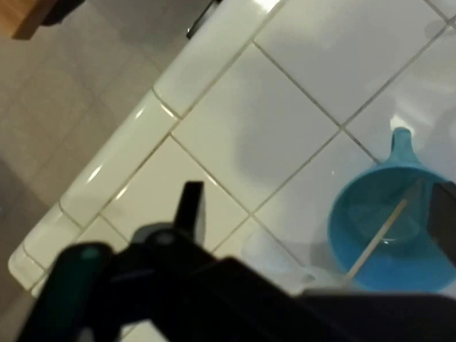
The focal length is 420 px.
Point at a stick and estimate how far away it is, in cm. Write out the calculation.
Position in the image: (377, 241)
Endpoints: (344, 283), (406, 199)
Size in pixels = sqrt((406 - 344)**2 + (283 - 199)**2) = 104 px
Actual size ~ 8.2 cm
Distance = focal length * actual size / size in pixels = 420 * 8.2 / 104 = 33.1 cm
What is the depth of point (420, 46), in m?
0.322
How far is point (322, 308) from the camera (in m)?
0.088
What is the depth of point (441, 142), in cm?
33.2
